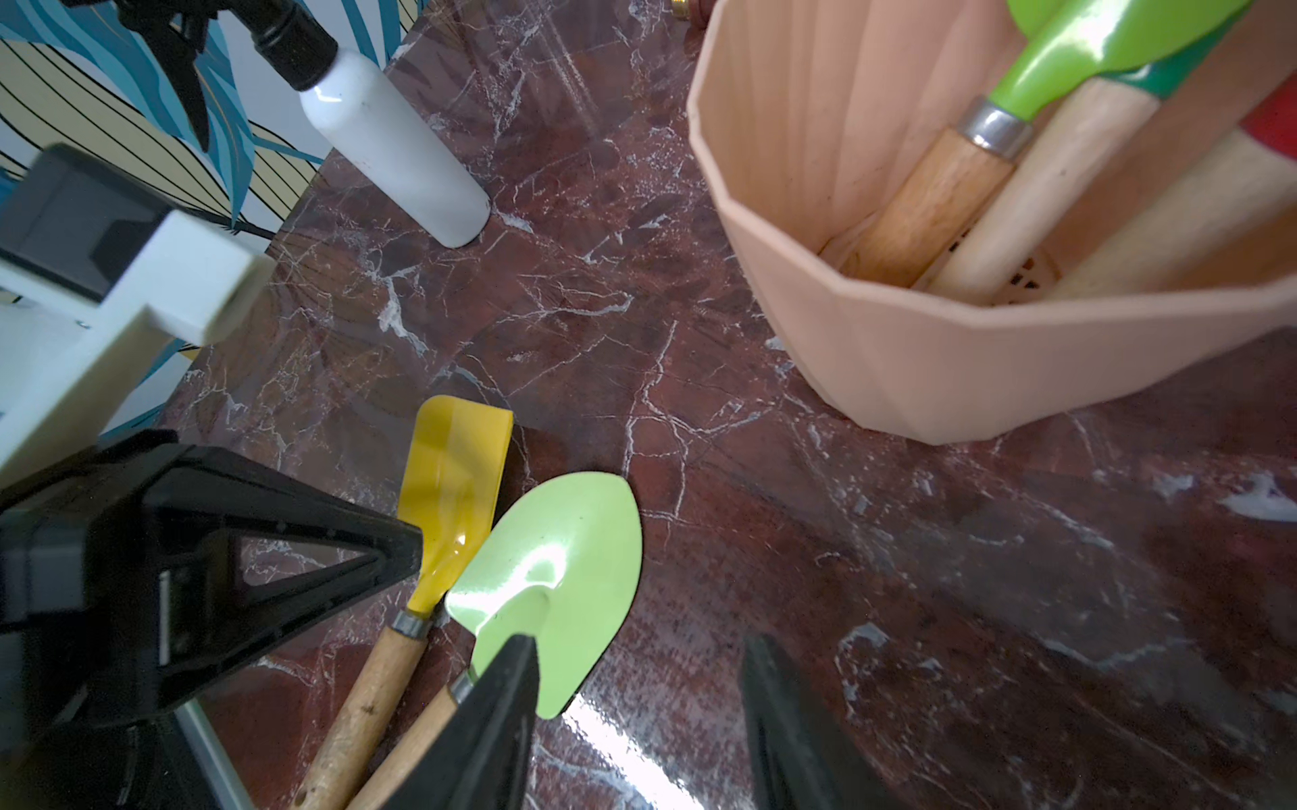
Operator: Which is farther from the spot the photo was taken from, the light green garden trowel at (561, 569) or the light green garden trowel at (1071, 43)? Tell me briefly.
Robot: It would be the light green garden trowel at (561, 569).
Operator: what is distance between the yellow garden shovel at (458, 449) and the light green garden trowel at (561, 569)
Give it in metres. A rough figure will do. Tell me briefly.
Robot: Around 0.08 m, point to point.
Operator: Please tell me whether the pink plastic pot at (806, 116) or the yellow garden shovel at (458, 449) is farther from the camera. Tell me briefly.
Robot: The yellow garden shovel, I'd say.
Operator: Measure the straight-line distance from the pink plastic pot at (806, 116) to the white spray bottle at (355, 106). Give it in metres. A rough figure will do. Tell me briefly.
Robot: Approximately 0.23 m.
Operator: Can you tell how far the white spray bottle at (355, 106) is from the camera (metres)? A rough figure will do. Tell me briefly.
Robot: 0.24 m or so.
